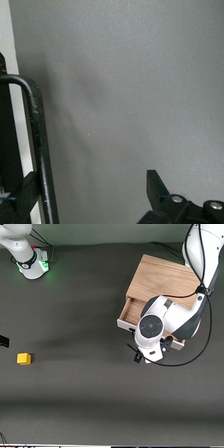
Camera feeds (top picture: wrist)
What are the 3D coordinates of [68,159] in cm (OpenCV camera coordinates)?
(-7.4, 8.1, 30.4)

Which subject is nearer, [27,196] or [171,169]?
[27,196]

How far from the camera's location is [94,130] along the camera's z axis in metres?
0.292

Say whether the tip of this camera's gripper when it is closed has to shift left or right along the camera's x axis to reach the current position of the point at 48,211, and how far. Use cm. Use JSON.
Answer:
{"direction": "left", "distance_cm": 3.4}

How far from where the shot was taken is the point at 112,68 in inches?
10.81

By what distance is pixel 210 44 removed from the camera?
26.0cm

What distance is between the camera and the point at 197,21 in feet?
0.841

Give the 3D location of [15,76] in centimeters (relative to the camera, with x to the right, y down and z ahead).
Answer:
(-7.6, -2.8, 13.9)

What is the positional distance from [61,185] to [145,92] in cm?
21.5

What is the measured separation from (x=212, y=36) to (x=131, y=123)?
0.168m

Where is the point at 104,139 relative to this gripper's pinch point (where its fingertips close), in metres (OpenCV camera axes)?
(0.004, -0.019, 0.130)

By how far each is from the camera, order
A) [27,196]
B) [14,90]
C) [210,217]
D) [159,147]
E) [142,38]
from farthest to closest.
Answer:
[159,147], [142,38], [14,90], [27,196], [210,217]

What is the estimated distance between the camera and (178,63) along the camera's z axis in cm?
26.7

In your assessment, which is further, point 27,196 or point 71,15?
point 71,15

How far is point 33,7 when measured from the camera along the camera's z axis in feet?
0.878

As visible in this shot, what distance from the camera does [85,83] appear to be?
28.1 cm

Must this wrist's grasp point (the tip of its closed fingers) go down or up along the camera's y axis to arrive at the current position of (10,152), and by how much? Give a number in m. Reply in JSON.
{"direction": "up", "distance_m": 0.027}

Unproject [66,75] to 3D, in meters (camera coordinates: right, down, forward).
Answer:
(-0.071, -0.057, 0.281)

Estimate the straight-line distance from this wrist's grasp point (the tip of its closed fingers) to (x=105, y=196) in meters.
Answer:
0.169

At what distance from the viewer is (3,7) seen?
0.163 metres

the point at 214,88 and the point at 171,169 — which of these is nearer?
the point at 214,88

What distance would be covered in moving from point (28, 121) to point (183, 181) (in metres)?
0.254

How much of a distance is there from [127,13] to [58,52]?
0.117 meters

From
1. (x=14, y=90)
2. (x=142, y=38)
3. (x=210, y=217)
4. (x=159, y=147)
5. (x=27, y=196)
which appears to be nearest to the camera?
(x=210, y=217)

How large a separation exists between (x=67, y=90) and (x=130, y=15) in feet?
0.472

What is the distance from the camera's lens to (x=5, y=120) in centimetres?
15.7

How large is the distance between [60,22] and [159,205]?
0.270 meters
